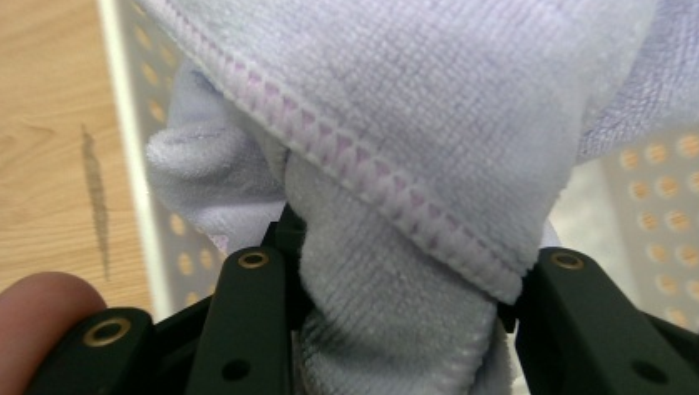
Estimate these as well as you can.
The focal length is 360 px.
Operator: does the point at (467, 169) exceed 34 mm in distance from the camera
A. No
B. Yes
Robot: B. Yes
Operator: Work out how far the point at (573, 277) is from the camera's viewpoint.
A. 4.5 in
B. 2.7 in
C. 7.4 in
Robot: B. 2.7 in
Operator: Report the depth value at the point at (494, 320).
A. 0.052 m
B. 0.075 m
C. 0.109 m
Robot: B. 0.075 m
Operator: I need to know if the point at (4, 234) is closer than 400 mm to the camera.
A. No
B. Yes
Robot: B. Yes
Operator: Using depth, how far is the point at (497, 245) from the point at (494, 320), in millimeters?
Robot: 19 mm
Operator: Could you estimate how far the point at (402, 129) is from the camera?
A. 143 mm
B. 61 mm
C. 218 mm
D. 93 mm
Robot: B. 61 mm
